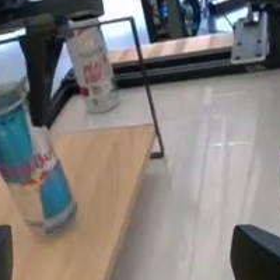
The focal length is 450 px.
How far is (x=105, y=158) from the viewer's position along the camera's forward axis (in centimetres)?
52.8

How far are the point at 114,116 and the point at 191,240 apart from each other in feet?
0.98

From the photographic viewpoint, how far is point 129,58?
0.85 m

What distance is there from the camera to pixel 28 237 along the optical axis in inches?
17.15

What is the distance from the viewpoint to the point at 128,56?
862mm

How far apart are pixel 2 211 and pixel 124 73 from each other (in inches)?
15.78

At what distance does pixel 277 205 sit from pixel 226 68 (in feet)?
1.02

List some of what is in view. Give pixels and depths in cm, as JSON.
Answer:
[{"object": "blue-and-silver can", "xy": [27, 155], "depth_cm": 38.0}]

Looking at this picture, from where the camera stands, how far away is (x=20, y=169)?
384mm

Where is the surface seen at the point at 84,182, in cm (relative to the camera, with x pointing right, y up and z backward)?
(-6.3, -4.7, -49.7)

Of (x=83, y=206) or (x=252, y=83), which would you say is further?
(x=252, y=83)

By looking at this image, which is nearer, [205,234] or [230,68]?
[205,234]

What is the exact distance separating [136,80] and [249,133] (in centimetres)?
24.9

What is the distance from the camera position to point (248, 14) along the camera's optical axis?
0.82m

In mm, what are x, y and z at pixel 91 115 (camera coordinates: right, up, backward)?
(-80, 39, -726)

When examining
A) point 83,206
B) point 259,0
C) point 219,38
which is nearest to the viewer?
point 83,206

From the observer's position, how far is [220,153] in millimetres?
570

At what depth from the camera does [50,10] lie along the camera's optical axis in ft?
1.09
